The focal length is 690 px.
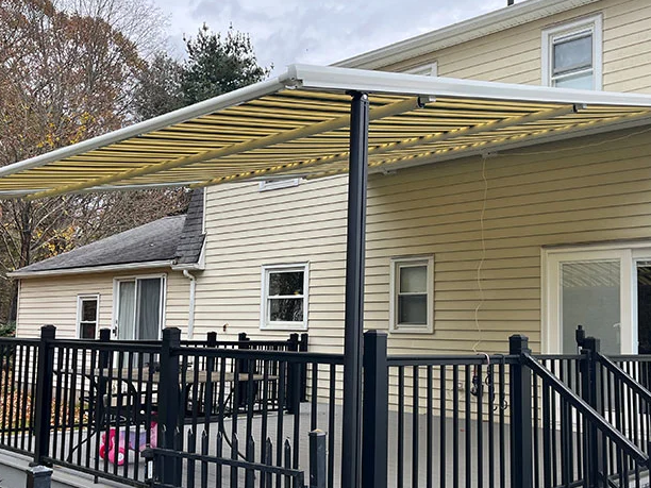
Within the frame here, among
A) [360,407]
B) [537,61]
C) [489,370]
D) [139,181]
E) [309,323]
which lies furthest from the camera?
[309,323]

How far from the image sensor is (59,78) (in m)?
21.0

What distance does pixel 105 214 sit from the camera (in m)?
21.4

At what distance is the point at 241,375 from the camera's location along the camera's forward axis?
22.4 ft

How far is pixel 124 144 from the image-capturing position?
433 centimetres

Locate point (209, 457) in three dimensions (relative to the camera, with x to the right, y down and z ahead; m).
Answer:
(-0.55, 1.01, 3.24)

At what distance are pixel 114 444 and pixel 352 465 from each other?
7.53 ft

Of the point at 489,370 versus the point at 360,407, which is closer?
the point at 360,407

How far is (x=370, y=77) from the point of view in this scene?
318 centimetres

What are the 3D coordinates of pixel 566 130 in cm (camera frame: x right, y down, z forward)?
(239, -113, 690)

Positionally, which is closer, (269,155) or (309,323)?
(269,155)

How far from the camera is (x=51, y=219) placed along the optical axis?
65.1ft

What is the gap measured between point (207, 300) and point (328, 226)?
3.08 metres

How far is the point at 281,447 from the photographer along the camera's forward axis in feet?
11.0

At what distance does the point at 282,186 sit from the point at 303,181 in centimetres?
46

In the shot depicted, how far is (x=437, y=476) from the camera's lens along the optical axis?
17.2 ft

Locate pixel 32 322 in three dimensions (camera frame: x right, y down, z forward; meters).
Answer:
(-7.27, 1.96, 17.19)

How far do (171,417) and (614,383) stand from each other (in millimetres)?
3027

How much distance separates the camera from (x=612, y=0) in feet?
25.0

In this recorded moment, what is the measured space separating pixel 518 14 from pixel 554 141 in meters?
1.68

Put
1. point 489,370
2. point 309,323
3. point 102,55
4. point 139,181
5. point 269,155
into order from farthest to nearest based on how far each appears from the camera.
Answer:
point 102,55 → point 309,323 → point 139,181 → point 269,155 → point 489,370

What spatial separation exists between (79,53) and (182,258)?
1287 cm

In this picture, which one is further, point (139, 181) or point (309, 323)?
point (309, 323)
